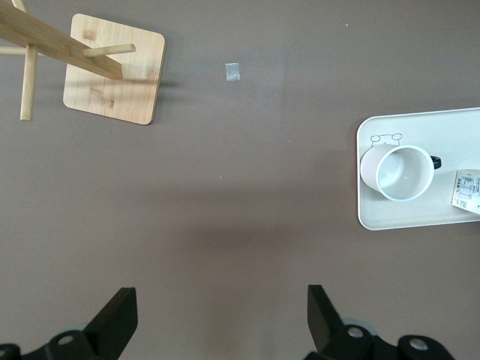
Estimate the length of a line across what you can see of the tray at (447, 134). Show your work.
True span ≈ 22.2 cm
Edge pixels: (414, 113), (424, 225)
Span in pixels = sqrt((424 - 414)^2 + (225 - 113)^2) = 112 px
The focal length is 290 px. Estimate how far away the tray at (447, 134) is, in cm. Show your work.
Depth = focal length * true span / span in pixels = 290 * 22.2 / 112 = 57.5 cm
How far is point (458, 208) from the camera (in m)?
0.574
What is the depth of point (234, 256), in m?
0.586
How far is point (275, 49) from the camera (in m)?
0.514
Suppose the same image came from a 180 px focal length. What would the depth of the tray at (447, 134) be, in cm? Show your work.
Depth = focal length * true span / span in pixels = 180 * 22.2 / 112 = 35.7 cm
